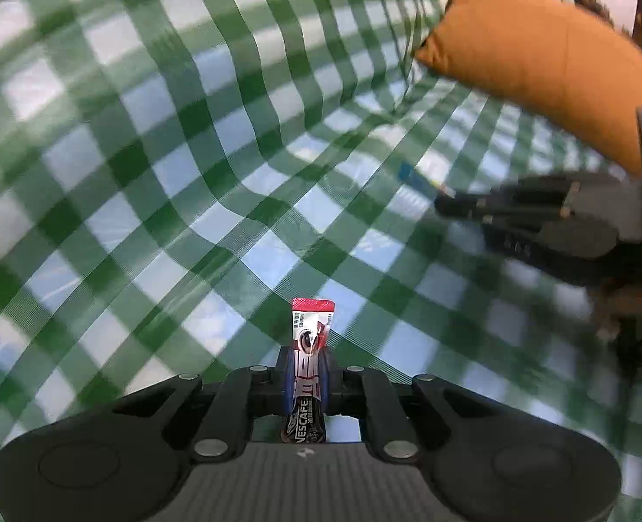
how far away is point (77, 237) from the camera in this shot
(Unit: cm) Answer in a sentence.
Point (77, 237) appears at a camera distance of 16.9 centimeters.

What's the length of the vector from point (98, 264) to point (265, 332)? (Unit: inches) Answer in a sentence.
The estimated distance from point (265, 332) to point (98, 264) is 5.1 inches.

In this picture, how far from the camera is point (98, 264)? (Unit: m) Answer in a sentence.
Along the camera's viewing axis, point (98, 264) is 0.186 meters out.

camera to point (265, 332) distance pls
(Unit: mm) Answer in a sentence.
Along the camera's viewing axis, point (265, 332) is 191 millimeters out.

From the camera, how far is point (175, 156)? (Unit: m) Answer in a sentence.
Relative to the camera, point (175, 156) sits at a depth of 0.211 meters.

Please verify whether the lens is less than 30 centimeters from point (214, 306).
yes

